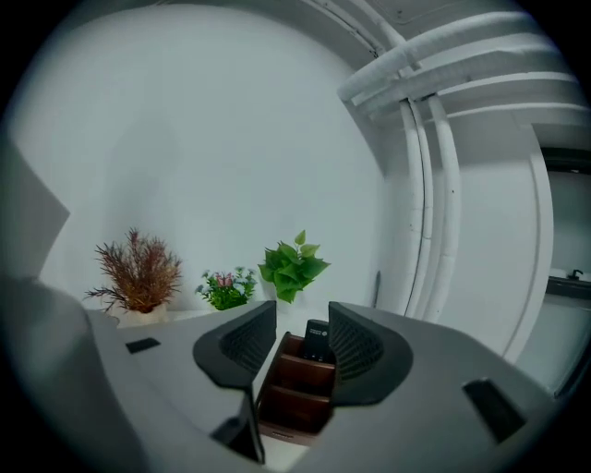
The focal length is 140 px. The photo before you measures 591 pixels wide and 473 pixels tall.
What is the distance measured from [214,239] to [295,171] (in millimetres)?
422

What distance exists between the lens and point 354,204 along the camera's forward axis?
0.782 m

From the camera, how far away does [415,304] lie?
58.4 centimetres

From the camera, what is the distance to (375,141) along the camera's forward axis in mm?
893

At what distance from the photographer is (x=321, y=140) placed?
2.082ft

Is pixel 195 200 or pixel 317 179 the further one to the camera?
pixel 317 179

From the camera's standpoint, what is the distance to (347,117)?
0.729 meters

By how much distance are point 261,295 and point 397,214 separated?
3.330 feet

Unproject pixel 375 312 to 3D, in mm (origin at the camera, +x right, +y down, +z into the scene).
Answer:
(52, 52, 80)

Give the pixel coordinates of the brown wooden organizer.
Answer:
[294,394]

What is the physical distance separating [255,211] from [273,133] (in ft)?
1.130

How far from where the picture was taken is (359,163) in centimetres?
79.7

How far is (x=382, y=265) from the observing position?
984 millimetres

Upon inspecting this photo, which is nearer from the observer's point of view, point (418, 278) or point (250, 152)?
point (250, 152)

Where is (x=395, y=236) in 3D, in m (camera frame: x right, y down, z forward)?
(0.710, 0.003, 0.896)

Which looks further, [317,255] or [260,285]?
[317,255]

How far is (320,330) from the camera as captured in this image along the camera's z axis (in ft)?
0.635

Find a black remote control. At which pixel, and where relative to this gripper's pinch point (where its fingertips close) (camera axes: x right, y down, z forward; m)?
(318, 340), offset (0.039, 0.112, 0.083)

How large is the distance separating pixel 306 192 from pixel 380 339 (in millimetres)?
606
